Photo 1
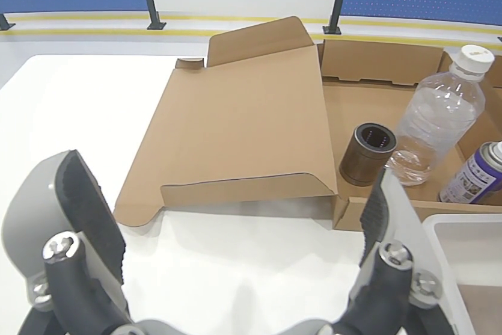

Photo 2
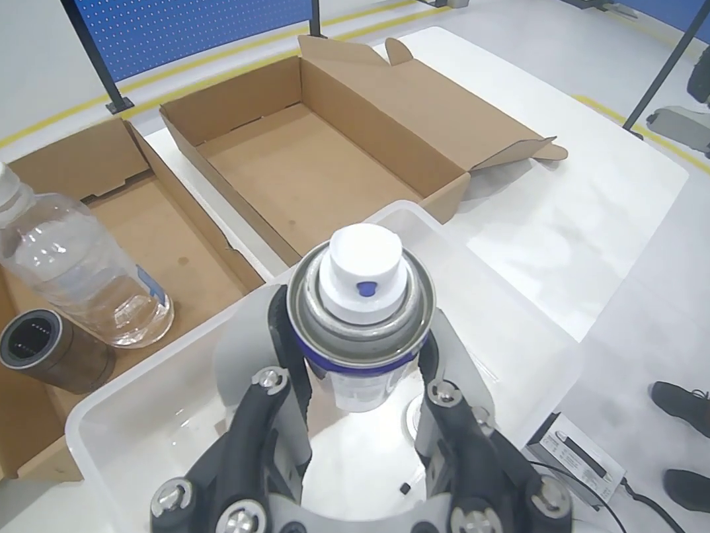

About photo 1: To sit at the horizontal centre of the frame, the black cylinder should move left.
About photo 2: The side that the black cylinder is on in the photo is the left.
